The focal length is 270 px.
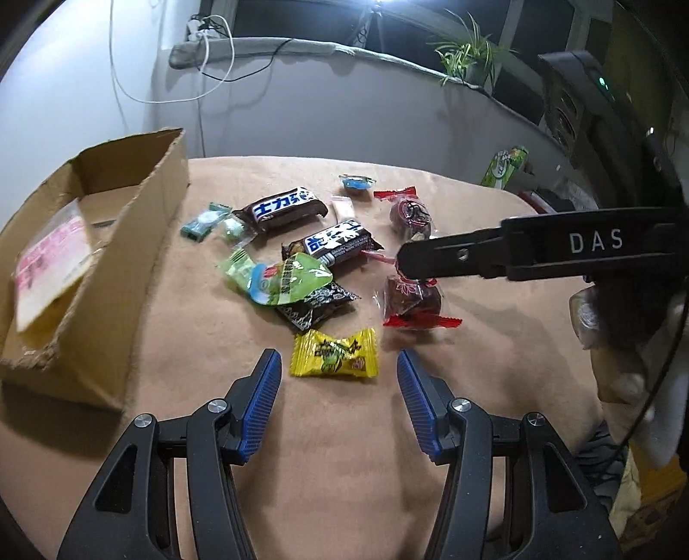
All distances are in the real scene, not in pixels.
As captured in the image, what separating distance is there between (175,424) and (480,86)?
97.9cm

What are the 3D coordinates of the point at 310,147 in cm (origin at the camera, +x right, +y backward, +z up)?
(-8.1, -67.9, 39.7)

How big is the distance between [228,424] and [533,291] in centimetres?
30.5

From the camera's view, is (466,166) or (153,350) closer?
(153,350)

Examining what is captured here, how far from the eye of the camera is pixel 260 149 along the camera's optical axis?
65.2 centimetres

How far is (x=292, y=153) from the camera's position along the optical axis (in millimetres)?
683

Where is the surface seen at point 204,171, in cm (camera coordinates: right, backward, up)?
(-15.9, -26.4, 13.6)

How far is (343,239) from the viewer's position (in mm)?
194

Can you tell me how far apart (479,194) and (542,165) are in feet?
2.883

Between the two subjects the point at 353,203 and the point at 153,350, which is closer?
the point at 153,350

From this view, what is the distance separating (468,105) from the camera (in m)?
0.622

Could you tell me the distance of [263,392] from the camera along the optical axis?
92 mm

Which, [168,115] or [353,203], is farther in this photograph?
[168,115]

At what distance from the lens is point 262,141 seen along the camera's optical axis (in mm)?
635

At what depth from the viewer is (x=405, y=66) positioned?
1.705 feet

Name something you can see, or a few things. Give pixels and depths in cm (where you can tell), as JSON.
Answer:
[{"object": "pink packet", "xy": [48, 259]}, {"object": "yellow candy", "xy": [335, 353], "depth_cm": 13.9}]

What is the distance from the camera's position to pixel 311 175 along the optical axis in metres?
0.293

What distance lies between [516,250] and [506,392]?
5.22 inches
